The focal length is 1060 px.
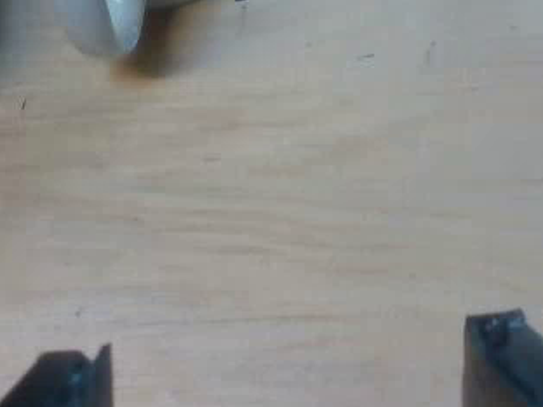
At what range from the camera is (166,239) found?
32.3cm

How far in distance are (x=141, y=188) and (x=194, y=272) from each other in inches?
1.38

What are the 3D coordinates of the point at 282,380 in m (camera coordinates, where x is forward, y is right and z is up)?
(0.297, 0.003, -0.049)

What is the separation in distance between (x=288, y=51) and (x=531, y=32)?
0.081 meters

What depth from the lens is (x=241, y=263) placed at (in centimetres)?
31.6

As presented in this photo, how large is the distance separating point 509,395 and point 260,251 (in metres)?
0.216

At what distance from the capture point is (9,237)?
1.080ft

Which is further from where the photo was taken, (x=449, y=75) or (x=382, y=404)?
(x=449, y=75)

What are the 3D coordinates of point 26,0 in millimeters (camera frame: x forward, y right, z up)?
(380, -88, 73)

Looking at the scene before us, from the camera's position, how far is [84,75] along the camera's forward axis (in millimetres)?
360

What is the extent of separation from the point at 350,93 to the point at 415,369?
0.097m

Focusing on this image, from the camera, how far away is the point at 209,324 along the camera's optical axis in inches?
12.10

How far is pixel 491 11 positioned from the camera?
35.7cm

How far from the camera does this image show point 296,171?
33.1 centimetres

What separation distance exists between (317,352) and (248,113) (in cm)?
8.7

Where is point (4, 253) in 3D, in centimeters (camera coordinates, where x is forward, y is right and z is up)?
(32.7, -8.2, -1.5)

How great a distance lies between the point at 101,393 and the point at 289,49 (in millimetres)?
254

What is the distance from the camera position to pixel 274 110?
344 mm

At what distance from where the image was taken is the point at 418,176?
0.326 m

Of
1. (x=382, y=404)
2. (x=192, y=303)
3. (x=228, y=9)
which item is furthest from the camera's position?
(x=228, y=9)

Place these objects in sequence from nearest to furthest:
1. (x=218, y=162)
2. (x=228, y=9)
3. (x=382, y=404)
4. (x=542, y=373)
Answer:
1. (x=542, y=373)
2. (x=382, y=404)
3. (x=218, y=162)
4. (x=228, y=9)

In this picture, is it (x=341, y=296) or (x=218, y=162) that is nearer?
(x=341, y=296)

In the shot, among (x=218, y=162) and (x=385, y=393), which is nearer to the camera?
(x=385, y=393)
